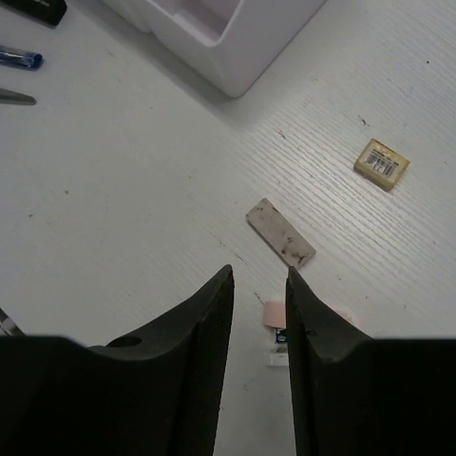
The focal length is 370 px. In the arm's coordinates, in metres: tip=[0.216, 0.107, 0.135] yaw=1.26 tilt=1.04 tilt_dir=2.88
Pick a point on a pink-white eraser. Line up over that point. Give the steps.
Pink-white eraser: pixel (273, 318)
Where the gripper would land: (281, 282)
Gap right in the image ≈ -0.005 m
Gap up in the image ≈ -0.025 m
Image right, in the arm's axes = (cos(yaw), sin(yaw)) = (cos(1.26), sin(1.26)) = (0.306, 0.952)
Image up, in the arm's axes = (-sin(yaw), cos(yaw)) = (-0.952, 0.306)
Move = gap right × image right + gap up × image up = -0.005 × (0.306, 0.952) + (-0.025) × (-0.952, 0.306) = (0.022, -0.012) m
Goal = tip + move = (0.216, 0.107) + (0.022, -0.012) = (0.238, 0.095) m
Length of the move = √(0.022² + (-0.012)²) = 0.025 m
Lined up before moving (within 0.02 m)? 0.025 ≥ 0.02, so no
